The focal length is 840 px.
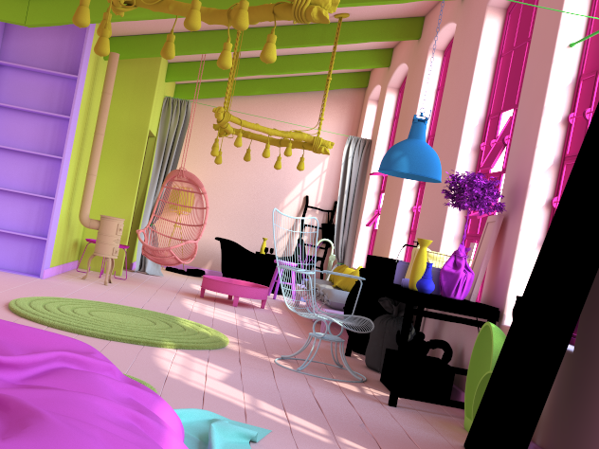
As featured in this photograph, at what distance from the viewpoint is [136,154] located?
11.7 m

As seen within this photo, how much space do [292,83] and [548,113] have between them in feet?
30.3

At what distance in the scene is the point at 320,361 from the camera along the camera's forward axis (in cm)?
737

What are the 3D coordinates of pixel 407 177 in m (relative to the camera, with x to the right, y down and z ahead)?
(0.91, -0.40, 7.23)

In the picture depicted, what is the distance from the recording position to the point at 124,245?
1136cm

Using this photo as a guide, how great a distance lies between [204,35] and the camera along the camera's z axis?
1076 centimetres

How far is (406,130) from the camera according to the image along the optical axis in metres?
10.8

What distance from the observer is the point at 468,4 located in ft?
28.8

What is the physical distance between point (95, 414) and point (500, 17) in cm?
650

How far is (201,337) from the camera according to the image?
7001mm

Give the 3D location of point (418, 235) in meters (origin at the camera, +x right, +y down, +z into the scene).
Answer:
(1.26, 0.12, 9.01)

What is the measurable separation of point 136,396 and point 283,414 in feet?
5.66

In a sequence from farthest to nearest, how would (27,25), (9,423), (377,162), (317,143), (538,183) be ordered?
(377,162), (317,143), (27,25), (538,183), (9,423)

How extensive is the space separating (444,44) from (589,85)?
4.60 m

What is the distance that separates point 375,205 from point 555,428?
27.2ft

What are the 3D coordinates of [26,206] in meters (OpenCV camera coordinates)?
(-3.18, -0.22, 9.61)

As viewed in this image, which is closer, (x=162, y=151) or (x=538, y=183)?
(x=538, y=183)

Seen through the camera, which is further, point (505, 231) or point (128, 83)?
point (128, 83)

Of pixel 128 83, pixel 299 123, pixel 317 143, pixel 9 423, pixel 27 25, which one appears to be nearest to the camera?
pixel 9 423

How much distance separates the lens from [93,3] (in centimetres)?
865

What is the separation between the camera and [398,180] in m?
10.7

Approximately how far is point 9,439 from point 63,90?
798 centimetres

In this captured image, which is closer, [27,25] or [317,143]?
[27,25]
